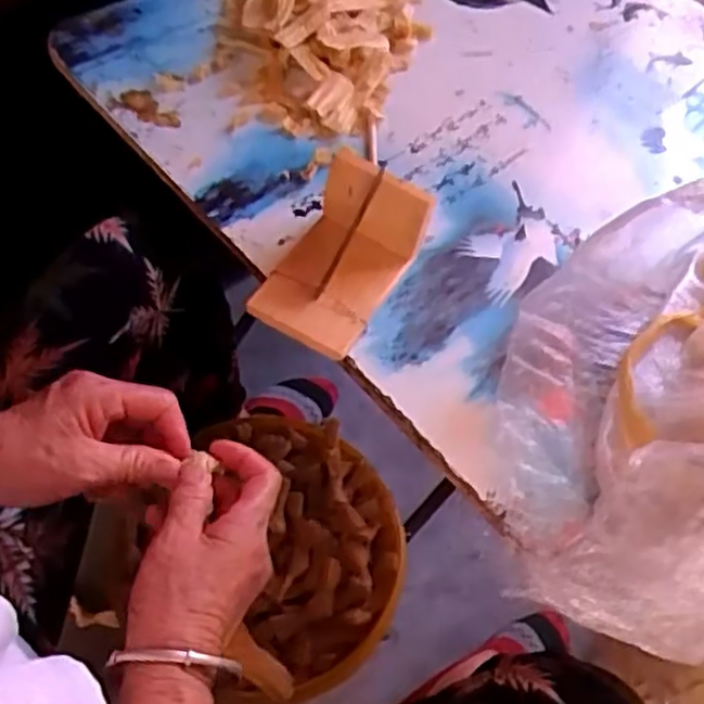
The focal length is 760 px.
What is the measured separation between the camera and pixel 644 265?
56.0cm

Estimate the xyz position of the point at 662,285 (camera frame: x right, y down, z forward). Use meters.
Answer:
(0.240, -0.051, 0.578)

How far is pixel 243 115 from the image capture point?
606mm

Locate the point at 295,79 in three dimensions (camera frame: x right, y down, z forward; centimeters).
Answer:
(-4.6, -22.3, 61.9)

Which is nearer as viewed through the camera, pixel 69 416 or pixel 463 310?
pixel 69 416

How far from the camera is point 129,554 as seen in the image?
658mm

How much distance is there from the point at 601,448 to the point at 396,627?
19.48 inches

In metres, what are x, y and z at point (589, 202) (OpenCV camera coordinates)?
(0.191, -0.120, 0.600)

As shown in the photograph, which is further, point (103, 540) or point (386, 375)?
point (103, 540)

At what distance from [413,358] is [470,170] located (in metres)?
0.186

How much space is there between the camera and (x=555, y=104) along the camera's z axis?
0.658 metres

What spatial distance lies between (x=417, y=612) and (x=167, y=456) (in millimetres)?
538

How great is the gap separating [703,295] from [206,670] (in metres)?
0.424

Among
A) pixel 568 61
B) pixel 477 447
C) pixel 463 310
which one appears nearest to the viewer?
pixel 477 447

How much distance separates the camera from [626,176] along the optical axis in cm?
62.2

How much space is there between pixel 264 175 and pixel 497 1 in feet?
1.083

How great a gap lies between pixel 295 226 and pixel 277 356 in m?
0.528

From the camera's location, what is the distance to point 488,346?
51.9 cm

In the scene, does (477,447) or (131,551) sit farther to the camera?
(131,551)

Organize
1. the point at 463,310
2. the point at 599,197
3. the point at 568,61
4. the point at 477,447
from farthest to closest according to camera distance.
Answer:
the point at 568,61, the point at 599,197, the point at 463,310, the point at 477,447

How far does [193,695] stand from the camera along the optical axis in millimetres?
365

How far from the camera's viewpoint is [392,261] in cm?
53.1

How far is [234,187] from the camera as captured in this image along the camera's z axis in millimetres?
565
